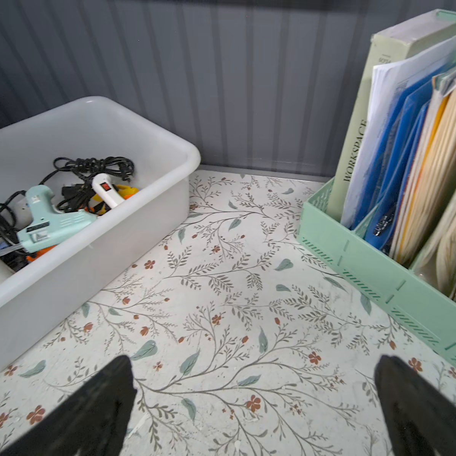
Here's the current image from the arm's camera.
(1) Forward gap along the approach axis between gripper tips and the mint glue gun? Tell me briefly.
Solution: 0.270 m forward.
(2) Relative to the gripper, how far over to the left or right is the mint glue gun? Tell me briefly.
Solution: Maybe 0.305 m left.
